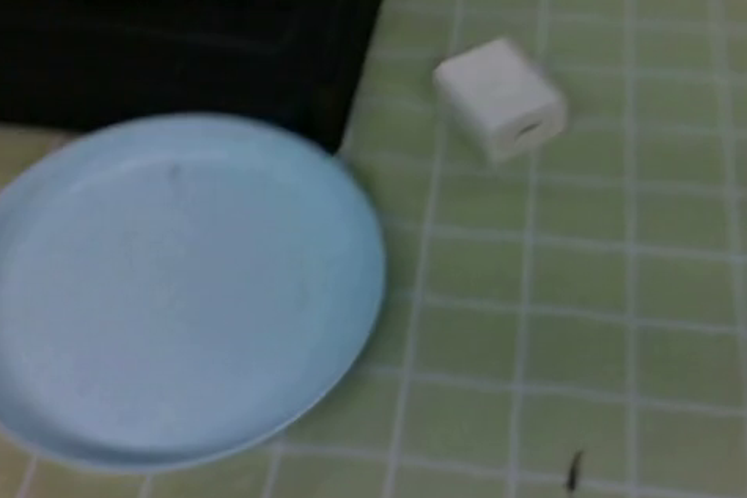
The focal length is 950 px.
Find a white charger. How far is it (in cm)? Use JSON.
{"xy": [499, 96], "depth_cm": 48.5}
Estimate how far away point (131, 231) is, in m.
0.455
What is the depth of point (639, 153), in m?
0.498
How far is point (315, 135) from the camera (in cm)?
48.2
